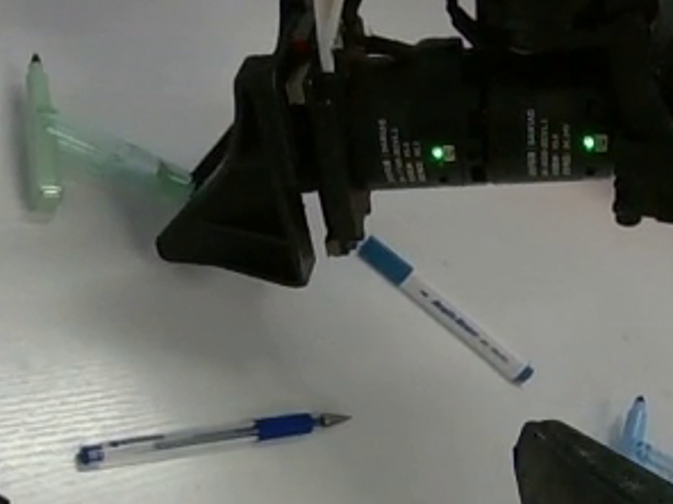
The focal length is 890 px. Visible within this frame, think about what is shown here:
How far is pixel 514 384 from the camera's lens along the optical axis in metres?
0.512

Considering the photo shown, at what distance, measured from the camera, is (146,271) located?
1.406 feet

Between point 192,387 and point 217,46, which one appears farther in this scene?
point 217,46

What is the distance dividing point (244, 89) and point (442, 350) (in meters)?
0.214

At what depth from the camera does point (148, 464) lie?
381mm

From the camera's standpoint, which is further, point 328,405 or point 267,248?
point 328,405

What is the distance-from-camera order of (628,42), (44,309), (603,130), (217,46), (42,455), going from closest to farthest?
(628,42) < (603,130) < (42,455) < (44,309) < (217,46)

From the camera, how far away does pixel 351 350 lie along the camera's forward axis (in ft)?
1.529

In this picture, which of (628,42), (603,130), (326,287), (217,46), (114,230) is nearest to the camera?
(628,42)

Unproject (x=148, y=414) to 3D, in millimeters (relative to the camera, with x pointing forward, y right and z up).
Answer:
(393, -85, -73)

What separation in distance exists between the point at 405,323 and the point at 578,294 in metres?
0.143

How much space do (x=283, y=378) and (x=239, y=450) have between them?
0.046 m

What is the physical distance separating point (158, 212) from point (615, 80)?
23.0 cm

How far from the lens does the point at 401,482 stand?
0.442 meters

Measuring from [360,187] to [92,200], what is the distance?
0.457 ft

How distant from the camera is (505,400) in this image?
0.502m

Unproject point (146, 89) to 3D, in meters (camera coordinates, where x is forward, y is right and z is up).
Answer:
(0.483, -0.102, 0.086)

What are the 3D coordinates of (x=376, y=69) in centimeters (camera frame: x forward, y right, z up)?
(35.7, 1.5, 7.1)

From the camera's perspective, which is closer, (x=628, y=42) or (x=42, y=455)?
(x=628, y=42)

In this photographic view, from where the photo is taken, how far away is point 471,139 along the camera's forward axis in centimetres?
35.4

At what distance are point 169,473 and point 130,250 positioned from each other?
112 millimetres

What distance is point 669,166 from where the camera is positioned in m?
0.321

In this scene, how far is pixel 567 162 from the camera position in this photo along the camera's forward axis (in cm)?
34.6
